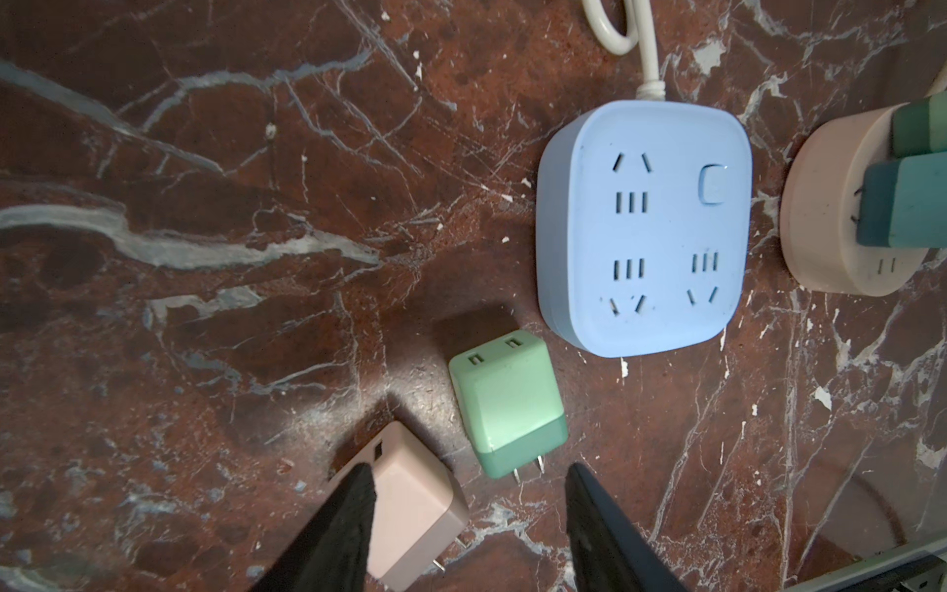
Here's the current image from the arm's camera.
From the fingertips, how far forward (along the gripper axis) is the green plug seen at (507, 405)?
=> 40 millimetres
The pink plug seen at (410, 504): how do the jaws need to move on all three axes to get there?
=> left by 23 millimetres, down by 37 millimetres, forward by 19 millimetres
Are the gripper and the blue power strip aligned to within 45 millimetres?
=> no
